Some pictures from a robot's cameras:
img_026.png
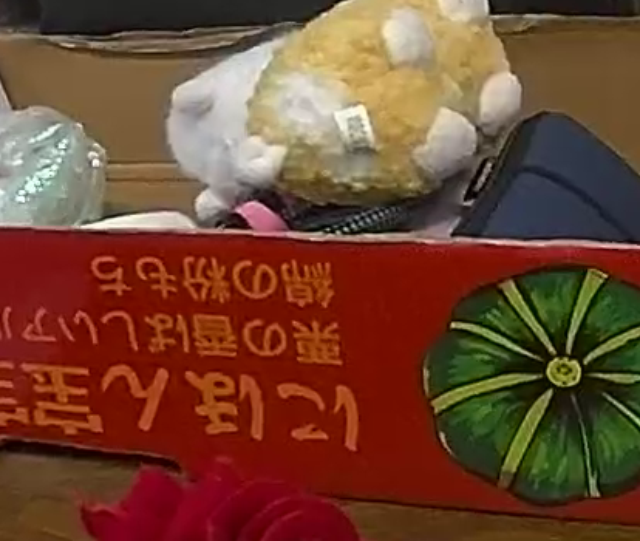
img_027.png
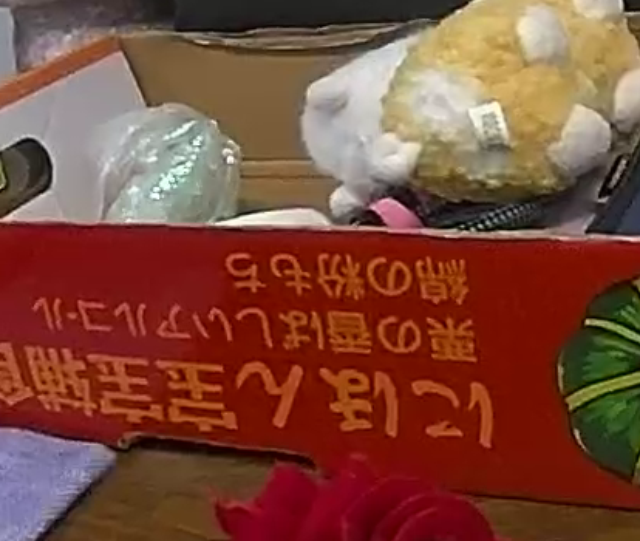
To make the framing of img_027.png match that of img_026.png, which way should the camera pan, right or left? right
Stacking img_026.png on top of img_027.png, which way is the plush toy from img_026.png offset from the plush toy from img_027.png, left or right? left
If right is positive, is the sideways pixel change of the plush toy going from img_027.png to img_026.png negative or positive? negative
